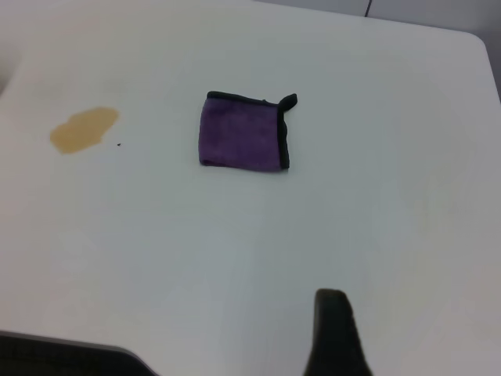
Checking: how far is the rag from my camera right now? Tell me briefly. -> It's roughly 60.7 cm from the lens.
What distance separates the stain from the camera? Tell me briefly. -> That's 60.5 cm.
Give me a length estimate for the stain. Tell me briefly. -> I'd say 9.0 cm.
